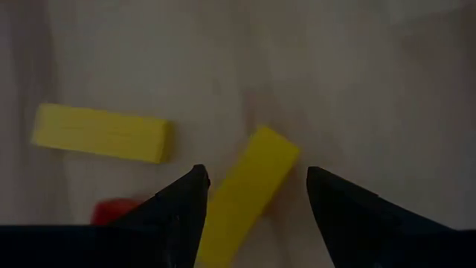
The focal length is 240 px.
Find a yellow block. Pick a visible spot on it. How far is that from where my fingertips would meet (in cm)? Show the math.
Where the fingertips would meet: pixel (262, 178), depth ≈ 11.0 cm
Yellow block: pixel (101, 132), depth ≈ 13.0 cm
Ahead = object depth − fingertip depth = 13.0 − 11.0 = 2.0 cm
Right of the fingertips ≈ -8.5 cm
Down from the fingertips ≈ -2.1 cm
Distance = √(ahead² + right² + down²) = √(2.0² + (-8.5)² + (-2.1)²) = 9.0 cm
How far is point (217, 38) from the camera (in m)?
0.146
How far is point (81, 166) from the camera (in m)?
0.144
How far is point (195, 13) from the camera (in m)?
0.149
